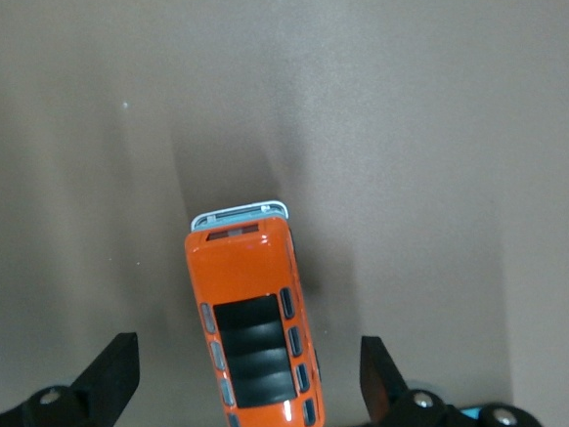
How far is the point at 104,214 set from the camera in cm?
20.3

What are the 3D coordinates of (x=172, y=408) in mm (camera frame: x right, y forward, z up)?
(-67, 225, -117)

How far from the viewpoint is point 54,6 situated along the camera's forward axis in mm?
184

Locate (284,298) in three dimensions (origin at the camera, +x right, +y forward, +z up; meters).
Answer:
(0.000, 0.160, -0.036)

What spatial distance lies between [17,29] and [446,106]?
224 millimetres

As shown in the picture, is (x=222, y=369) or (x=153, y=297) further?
(x=153, y=297)

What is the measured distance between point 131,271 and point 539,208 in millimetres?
232

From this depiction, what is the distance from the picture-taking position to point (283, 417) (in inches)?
6.49

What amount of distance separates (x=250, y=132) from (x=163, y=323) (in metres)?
0.119

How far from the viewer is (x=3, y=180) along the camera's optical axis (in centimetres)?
19.7

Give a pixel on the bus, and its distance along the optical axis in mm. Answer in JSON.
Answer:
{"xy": [251, 326], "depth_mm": 159}

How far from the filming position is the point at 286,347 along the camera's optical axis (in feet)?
0.531

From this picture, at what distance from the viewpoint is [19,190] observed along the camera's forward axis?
0.651 feet

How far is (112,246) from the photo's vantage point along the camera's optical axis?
20.6cm

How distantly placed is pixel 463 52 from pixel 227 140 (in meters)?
0.132

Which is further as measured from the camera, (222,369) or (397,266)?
(397,266)

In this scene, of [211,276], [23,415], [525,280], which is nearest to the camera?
[23,415]

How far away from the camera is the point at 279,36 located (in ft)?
0.628
